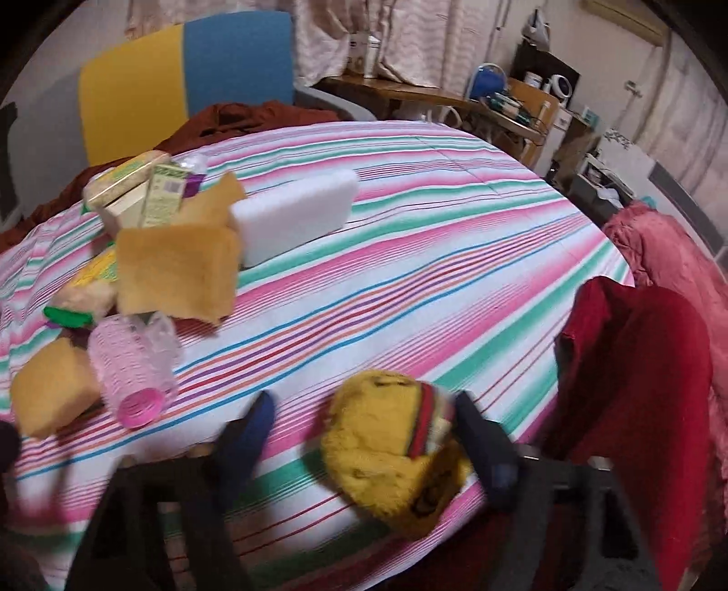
Which sits closer to the camera, the fuzzy yellow plush at column 391, row 450 or the point at column 460, row 358, in this frame?
Answer:
The fuzzy yellow plush at column 391, row 450.
Distance from camera to the point at column 150, row 311 minus distance to the point at column 279, row 498: what is it? Use metres.
Answer:
0.022m.
How far from the camera would you say the point at column 141, row 281 is? Use metres.
Answer:
0.137m.
From this vantage point, how far off is the point at column 406, row 339? Use metres.
Answer:
0.186m.
Compute the depth of the point at column 280, row 191 in camera coordinates. Use metres.
Answer:
0.174m.
Can you tell how far the point at column 554, row 253 is from the camera? Use metres.
Answer:
0.286m.
Find the distance between the point at column 150, row 311 and the fuzzy yellow plush at column 391, row 450. Use metres.
Answer:
0.163m.
